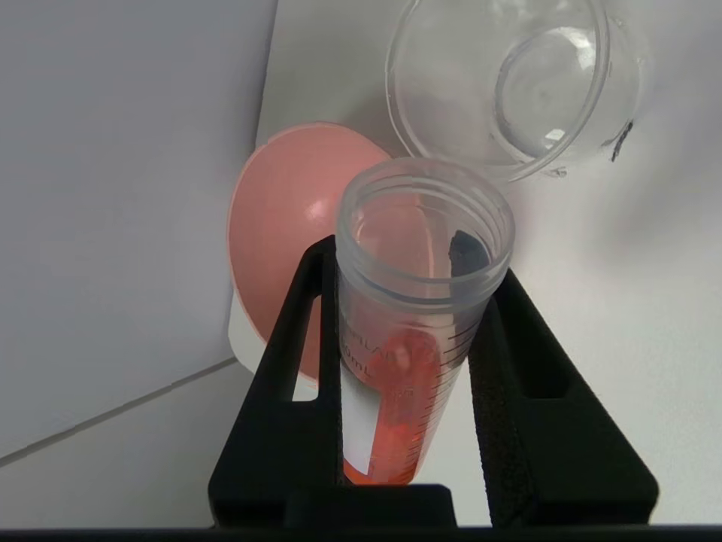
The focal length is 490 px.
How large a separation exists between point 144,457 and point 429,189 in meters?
0.448

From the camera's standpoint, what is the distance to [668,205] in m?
0.236

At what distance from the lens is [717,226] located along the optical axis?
226mm

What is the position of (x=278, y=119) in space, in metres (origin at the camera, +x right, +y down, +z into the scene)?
(-0.062, -0.114, 0.364)

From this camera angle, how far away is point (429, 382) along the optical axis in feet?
0.365

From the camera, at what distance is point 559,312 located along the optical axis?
0.278 metres

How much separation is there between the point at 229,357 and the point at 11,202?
0.258 metres

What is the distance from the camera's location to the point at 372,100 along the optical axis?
31.6 cm

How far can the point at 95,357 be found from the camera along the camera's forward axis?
0.347 m

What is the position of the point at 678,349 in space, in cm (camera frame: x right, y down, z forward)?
(16.2, 4.0, 24.6)

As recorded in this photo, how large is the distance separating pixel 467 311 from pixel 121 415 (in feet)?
1.272

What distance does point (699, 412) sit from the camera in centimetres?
24.6

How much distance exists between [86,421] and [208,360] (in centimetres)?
11.4

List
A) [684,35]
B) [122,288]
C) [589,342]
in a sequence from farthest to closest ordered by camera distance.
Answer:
[122,288], [589,342], [684,35]

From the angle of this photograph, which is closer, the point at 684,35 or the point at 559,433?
the point at 559,433

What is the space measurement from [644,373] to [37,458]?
1.324ft

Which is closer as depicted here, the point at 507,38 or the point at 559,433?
the point at 559,433

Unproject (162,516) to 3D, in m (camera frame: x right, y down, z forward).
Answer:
(-0.214, 0.265, 0.520)

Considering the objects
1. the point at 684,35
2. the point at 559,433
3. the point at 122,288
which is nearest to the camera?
the point at 559,433

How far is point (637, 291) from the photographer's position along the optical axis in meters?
0.252

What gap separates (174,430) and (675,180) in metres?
0.453

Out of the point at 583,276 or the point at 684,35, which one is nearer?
the point at 684,35

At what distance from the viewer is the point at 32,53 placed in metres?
0.239
